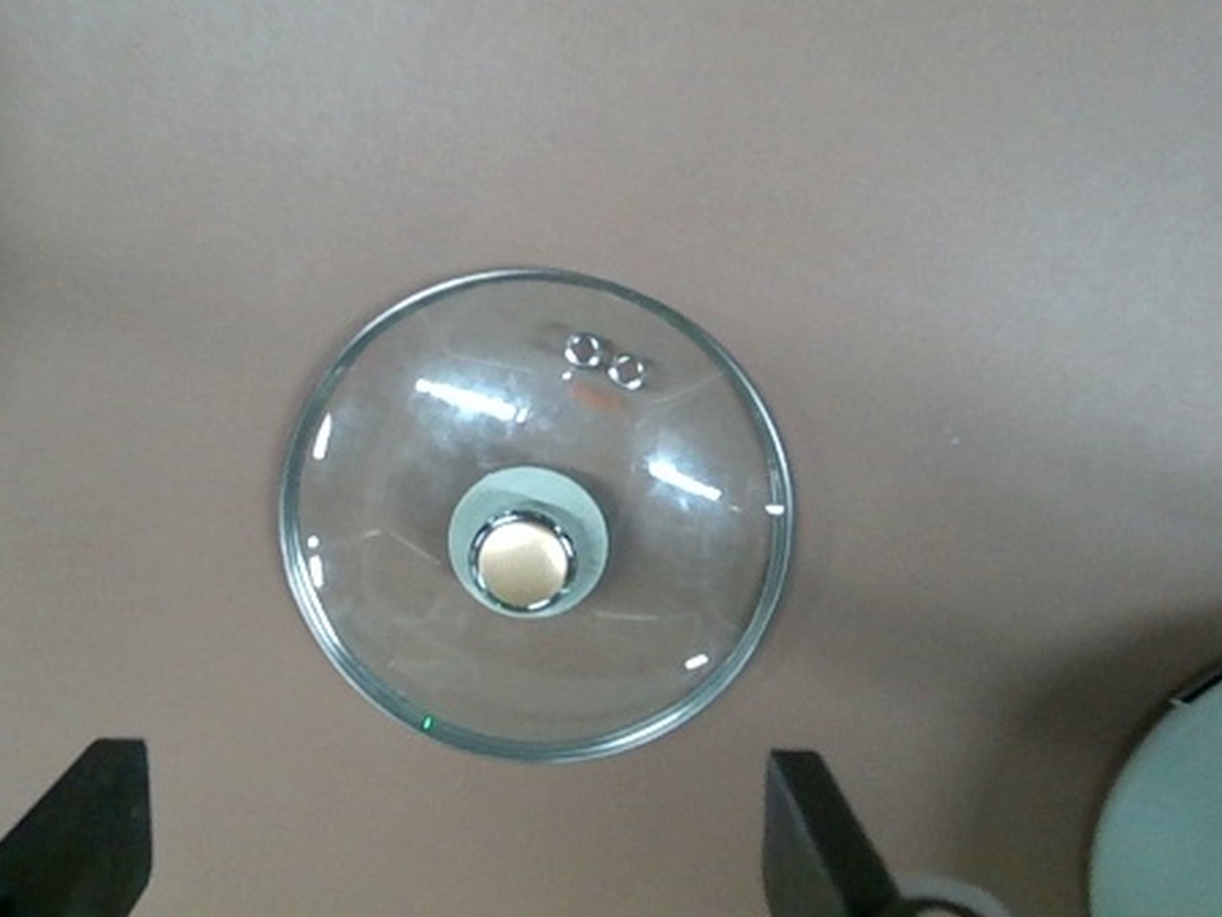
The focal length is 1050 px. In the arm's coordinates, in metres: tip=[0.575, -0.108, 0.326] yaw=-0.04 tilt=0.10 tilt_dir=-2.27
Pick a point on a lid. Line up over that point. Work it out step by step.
Lid: at (536, 490)
Where the gripper would land: (546, 424)
Error right in the image: about -0.004 m
Error up in the image: about -0.025 m
Image right, in the arm's axes = (cos(yaw), sin(yaw)) = (cos(-0.04), sin(-0.04)) = (0.999, -0.040)
Image up, in the arm's axes = (-sin(yaw), cos(yaw)) = (0.040, 0.999)
Move = error right * image right + error up * image up = -0.004 * (0.999, -0.040) + (-0.025) * (0.040, 0.999) = (-0.005, -0.025) m
Goal = tip + move = (0.575, -0.108) + (-0.005, -0.025) = (0.570, -0.133) m
Distance to move = sqrt((-0.005)^2 + (-0.025)^2) = 0.025 m
Lined up to begin with (within 0.02 m)? 0.025 >= 0.02, so no
